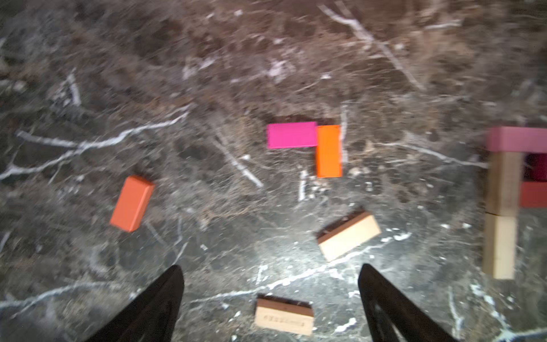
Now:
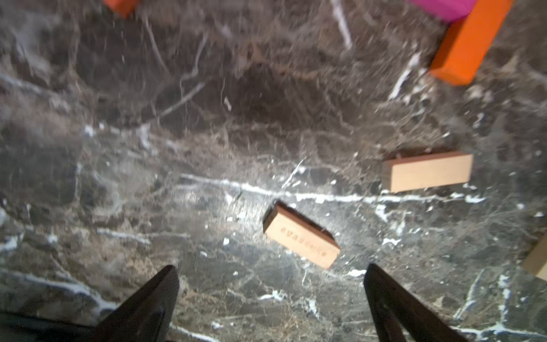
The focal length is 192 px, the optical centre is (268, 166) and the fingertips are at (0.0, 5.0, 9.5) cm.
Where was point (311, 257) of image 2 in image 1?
[294, 330]
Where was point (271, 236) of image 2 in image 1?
[259, 325]
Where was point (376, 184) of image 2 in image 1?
[321, 256]
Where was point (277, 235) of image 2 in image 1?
[263, 322]
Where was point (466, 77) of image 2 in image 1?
[336, 174]
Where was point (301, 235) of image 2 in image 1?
[280, 316]
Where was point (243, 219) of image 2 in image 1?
[239, 316]
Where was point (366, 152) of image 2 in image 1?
[302, 239]
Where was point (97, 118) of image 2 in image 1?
[136, 286]
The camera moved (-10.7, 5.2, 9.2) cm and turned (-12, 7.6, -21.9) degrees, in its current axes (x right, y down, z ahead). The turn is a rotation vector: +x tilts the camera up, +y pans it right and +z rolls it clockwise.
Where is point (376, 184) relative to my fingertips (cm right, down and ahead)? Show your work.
Match in image 1: (321, 256)
Lens distortion: small
Corrected for the turn = (321, 256) rotated by (12, -7.6, 21.9) degrees = (265, 218)
Disparity in x = 265 - 376 = -111 px
Pixels from centre = 265 - 268 = -3 px
Depth = (focal length * move right - pixels from centre * move ahead) / disparity = (192 * (-10.7) - (-3) * 9.2) / (-111) = (-2054.4 - (-27.6)) / (-111) = -2026.8 / (-111) = 18.3 cm
Right of the camera = (x - centre x) * depth / focal length = (376 - 268) * 18.3 / 192 = 10.3 cm
Down from the camera = (y - centre y) * depth / focal length = (184 - 166) * 18.3 / 192 = 1.7 cm
From the fingertips = (right, down, depth) - fingertips = (10.3, 1.7, 18.3) - (0.0, 5.0, 9.5) = (10.3, -3.3, 8.8) cm
Would closing now pinch that exact spot? no
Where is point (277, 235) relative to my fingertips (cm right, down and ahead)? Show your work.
Match in image 1: (263, 322)
Lens distortion: small
Corrected for the turn = (263, 322) rotated by (12, -7.6, 21.9) degrees = (195, 253)
Disparity in x = 195 - 277 = -82 px
Pixels from centre = 195 - 268 = -73 px
Depth = (focal length * move right - pixels from centre * move ahead) / disparity = (192 * (-10.7) - (-73) * 9.2) / (-82) = (-2054.4 - (-671.6)) / (-82) = -1382.8 / (-82) = 16.9 cm
Right of the camera ~ 0.8 cm
Down from the camera ~ 5.7 cm
From the fingertips = (right, down, depth) - fingertips = (0.8, 5.7, 16.9) - (0.0, 5.0, 9.5) = (0.8, 0.7, 7.4) cm
Would closing now pinch that exact spot? no
